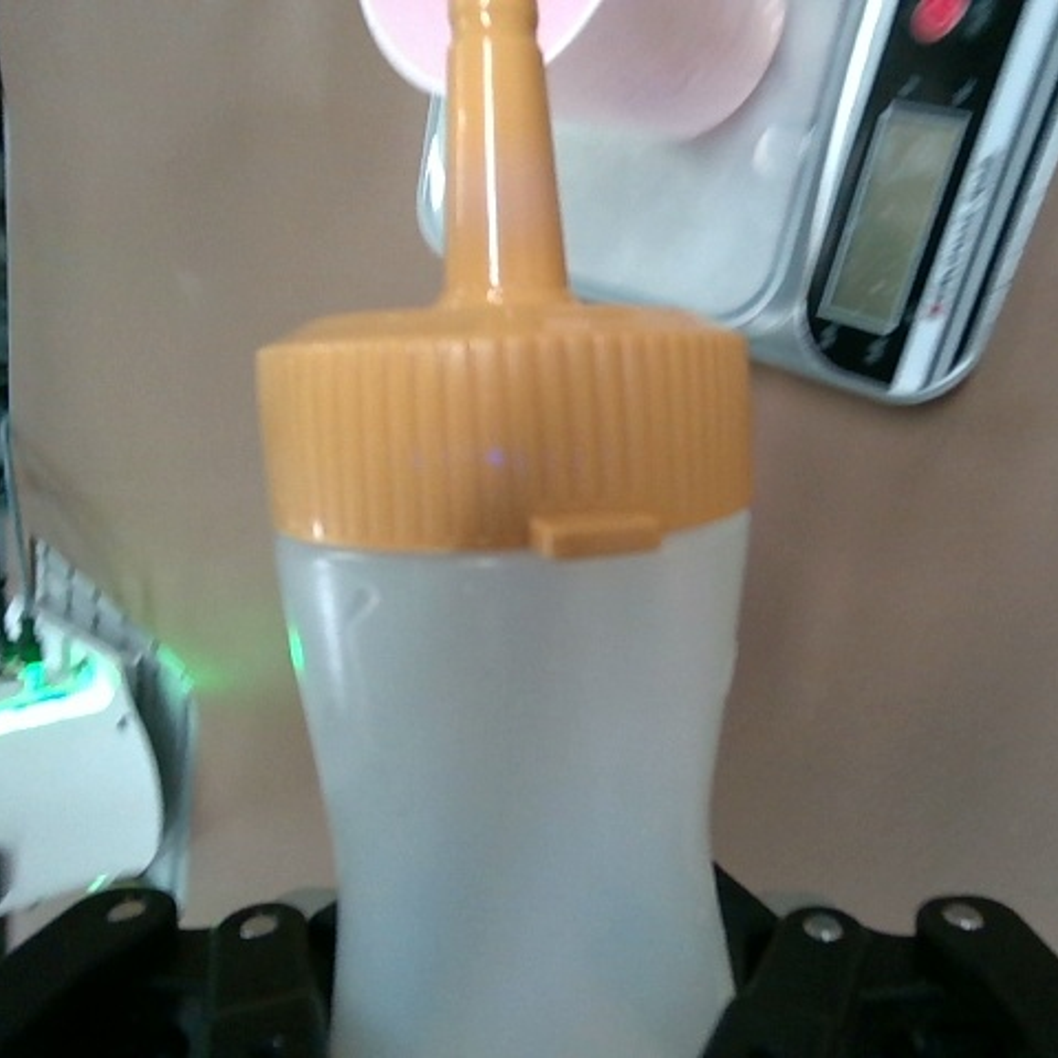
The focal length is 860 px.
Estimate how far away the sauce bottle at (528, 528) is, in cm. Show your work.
True size ≈ 4.9 cm
Edges: (274, 528), (748, 528)
Size in pixels = 748 - 274 = 474 px
Distance = focal length · true size / size in pixels = 860 · 4.9 / 474 = 8.9 cm
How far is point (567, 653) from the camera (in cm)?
8.2
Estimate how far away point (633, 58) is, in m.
0.178
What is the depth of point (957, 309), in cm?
22.1
